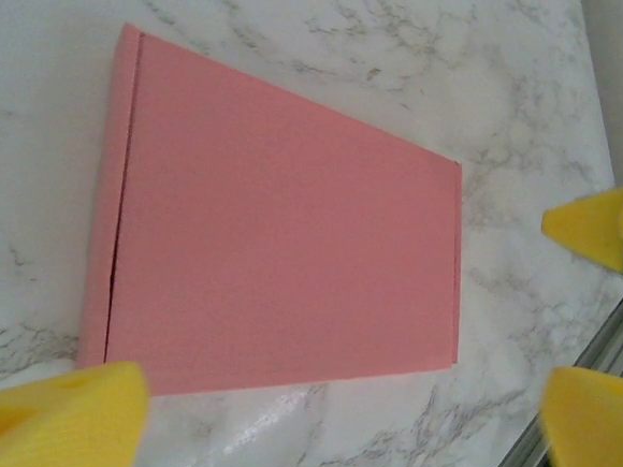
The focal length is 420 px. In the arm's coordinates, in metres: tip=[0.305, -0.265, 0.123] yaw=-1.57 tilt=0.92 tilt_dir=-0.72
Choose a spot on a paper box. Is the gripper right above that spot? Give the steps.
Paper box: pixel (284, 279)
Going straight down, the gripper lands at: (199, 353)
Gap right in the image ≈ 0.036 m
Gap up in the image ≈ 0.030 m
Image right, in the arm's axes = (cos(yaw), sin(yaw)) = (cos(-1.57), sin(-1.57)) = (0.001, -1.000)
Image up, in the arm's axes = (-sin(yaw), cos(yaw)) = (1.000, 0.001)
Move = gap right · image right + gap up · image up = 0.036 · (0.001, -1.000) + 0.030 · (1.000, 0.001) = (0.030, -0.036) m
Goal = tip + move = (0.305, -0.265) + (0.030, -0.036) = (0.335, -0.301) m
Distance to move = √(0.030² + (-0.036)²) = 0.047 m
Lined up (within 0.02 m)? 0.047 ≥ 0.02, so no
